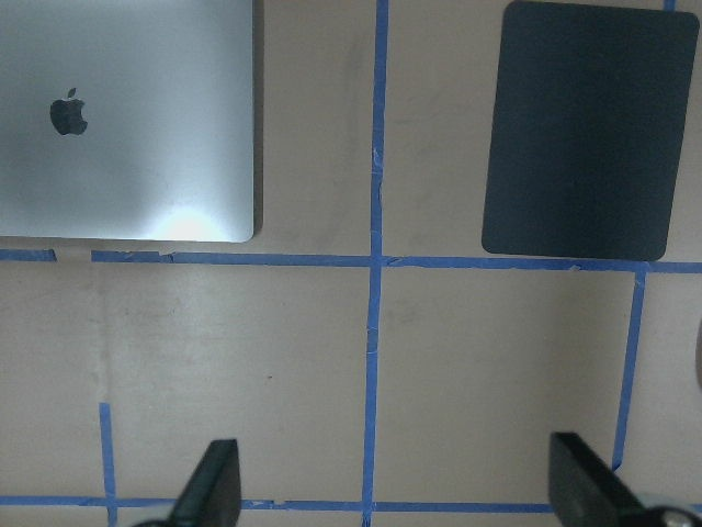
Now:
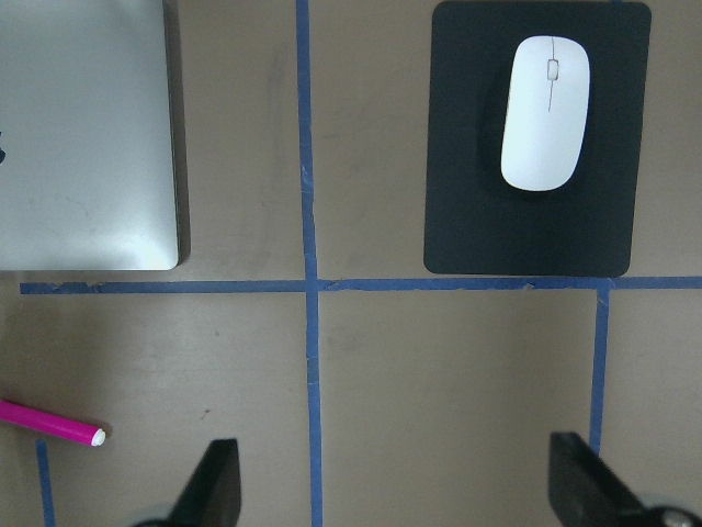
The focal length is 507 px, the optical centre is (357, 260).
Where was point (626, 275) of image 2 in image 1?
[662, 259]
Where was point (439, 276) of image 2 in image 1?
[494, 255]
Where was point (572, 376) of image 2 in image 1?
[608, 350]
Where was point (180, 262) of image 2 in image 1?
[253, 236]
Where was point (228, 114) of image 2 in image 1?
[307, 96]
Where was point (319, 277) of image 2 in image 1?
[384, 253]
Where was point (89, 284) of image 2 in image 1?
[161, 254]
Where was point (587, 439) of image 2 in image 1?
[618, 409]
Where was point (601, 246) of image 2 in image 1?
[642, 233]
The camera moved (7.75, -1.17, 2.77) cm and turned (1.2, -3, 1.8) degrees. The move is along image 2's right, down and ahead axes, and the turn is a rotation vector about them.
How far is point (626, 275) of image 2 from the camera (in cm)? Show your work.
Match in image 1: (662, 259)
Lens distortion: small
With the camera's turn undone = (662, 259) rotated by (-1.2, 3, -1.8) degrees = (699, 259)
Parallax in x = 699 - 626 = 73 px
Pixels from centre = 699 - 357 = 342 px
Depth = (focal length * move right - pixels from centre * move ahead) / parallax = (507 * 7.75 - 342 * 2.77) / 73 = (3929.25 - 947.34) / 73 = 2981.91 / 73 = 40.8 cm
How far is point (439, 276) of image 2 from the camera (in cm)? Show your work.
Match in image 1: (494, 255)
Lens distortion: small
With the camera's turn undone = (494, 255) rotated by (-1.2, 3, -1.8) degrees = (523, 261)
Parallax in x = 523 - 439 = 84 px
Pixels from centre = 523 - 357 = 166 px
Depth = (focal length * move right - pixels from centre * move ahead) / parallax = (507 * 7.75 - 166 * 2.77) / 84 = (3929.25 - 459.82) / 84 = 3469.43 / 84 = 41.3 cm
